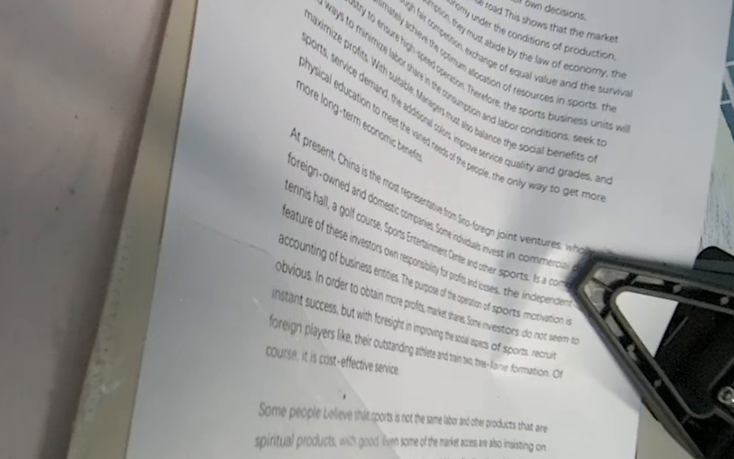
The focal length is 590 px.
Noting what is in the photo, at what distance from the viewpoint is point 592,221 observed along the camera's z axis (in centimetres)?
21.6

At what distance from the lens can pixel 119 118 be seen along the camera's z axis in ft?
0.372

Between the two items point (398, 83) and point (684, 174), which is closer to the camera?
point (398, 83)

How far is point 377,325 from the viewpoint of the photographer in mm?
172

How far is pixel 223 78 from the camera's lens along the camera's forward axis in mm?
135

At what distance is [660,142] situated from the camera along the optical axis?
22.4cm

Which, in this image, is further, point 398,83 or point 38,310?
point 398,83

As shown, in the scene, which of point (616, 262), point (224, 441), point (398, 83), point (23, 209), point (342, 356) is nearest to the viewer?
point (23, 209)

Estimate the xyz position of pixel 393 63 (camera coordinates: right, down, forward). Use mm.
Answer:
(7, -48, 184)

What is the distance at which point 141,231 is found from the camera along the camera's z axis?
0.116m

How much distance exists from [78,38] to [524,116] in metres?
0.153

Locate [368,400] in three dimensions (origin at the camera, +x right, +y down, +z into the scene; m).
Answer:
(-0.001, 0.045, 0.168)

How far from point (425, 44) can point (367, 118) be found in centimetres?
3.8

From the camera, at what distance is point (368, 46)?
6.95 inches

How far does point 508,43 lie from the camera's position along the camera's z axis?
21.3 cm

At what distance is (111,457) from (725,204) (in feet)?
2.142

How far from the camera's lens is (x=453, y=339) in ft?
0.639

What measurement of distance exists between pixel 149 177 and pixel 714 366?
0.196m

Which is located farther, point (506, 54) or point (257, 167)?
point (506, 54)

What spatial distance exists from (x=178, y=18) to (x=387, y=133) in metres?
0.073

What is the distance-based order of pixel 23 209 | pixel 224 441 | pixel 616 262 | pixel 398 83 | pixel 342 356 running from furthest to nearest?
pixel 616 262
pixel 398 83
pixel 342 356
pixel 224 441
pixel 23 209

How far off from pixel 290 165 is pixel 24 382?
78 mm

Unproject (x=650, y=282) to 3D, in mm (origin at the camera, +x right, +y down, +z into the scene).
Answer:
(96, 17, 215)
